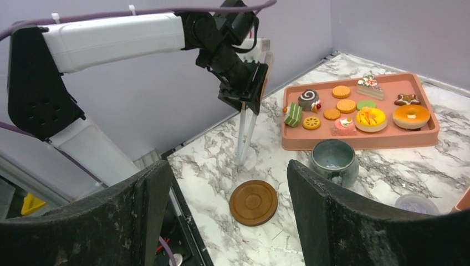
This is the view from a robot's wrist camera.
Input: If the gripper ignored the item closer to the image's bottom edge, which of the tiny lilac cup at column 415, row 203 or the grey-blue mug at column 332, row 162 would it pick?
Options: the tiny lilac cup | the grey-blue mug
Output: the grey-blue mug
Input: To push the grey-blue mug at column 332, row 162 off the nearer of the photo's left and right edges, which side of it do I poke, right or left?
Options: left | right
Output: left
Input: To close the gap between the grey-blue mug at column 332, row 162 and the tiny lilac cup at column 415, row 203 by moving only the grey-blue mug at column 332, row 162, which way should the arm slide it in the image, right or left?
Options: right | left
Output: right
Input: Suppose the wrist-camera picture is spun 180 degrees. Of the grey-blue mug at column 332, row 162 or the tiny lilac cup at column 415, row 203, which ends up closer to the image's bottom?
Options: the tiny lilac cup | the grey-blue mug
Output: the grey-blue mug
